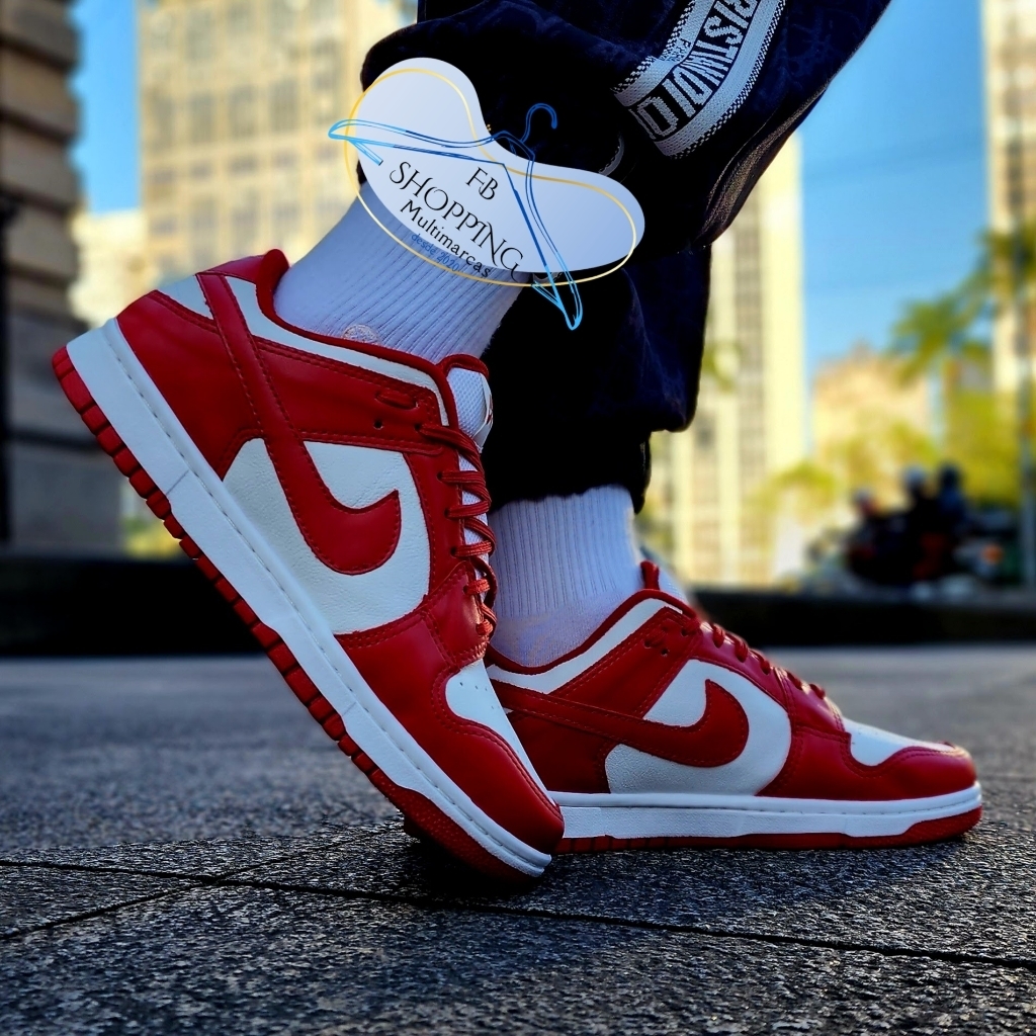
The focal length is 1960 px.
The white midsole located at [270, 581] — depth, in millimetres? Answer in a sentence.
Measured from the camera, the white midsole located at [270, 581] is 791 mm away.
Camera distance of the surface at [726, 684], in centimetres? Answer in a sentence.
The surface at [726, 684] lies at roughly 86.0 cm from the camera.
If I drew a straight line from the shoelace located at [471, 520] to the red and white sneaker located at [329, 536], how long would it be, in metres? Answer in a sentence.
The vector from the shoelace located at [471, 520] to the red and white sneaker located at [329, 536] has a length of 0.059 m.
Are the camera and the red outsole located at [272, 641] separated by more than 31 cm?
yes
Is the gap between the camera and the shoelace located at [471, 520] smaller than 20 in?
no
